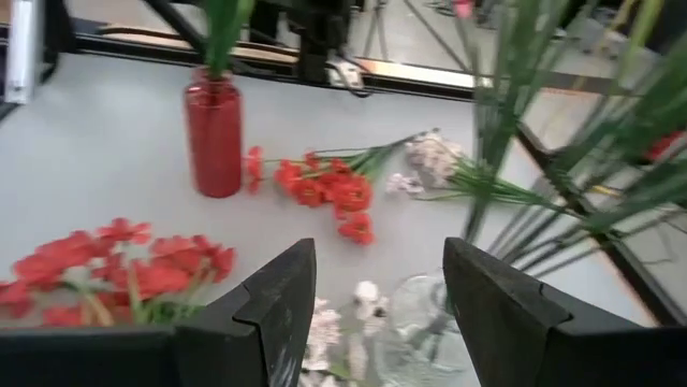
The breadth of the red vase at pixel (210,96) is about 4.8 cm.
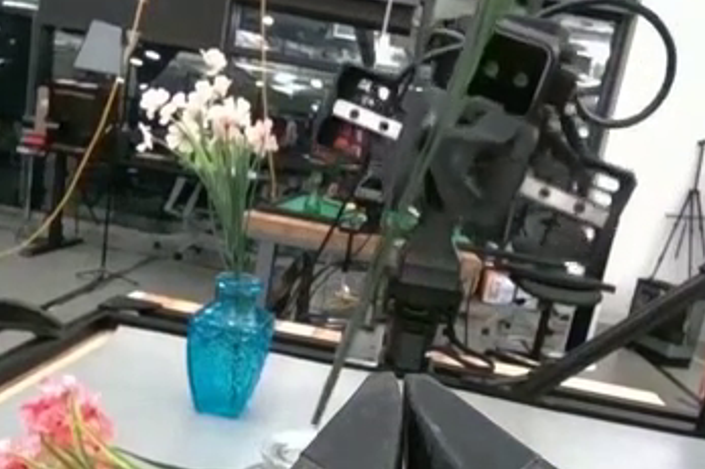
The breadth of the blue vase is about 7.4 cm.
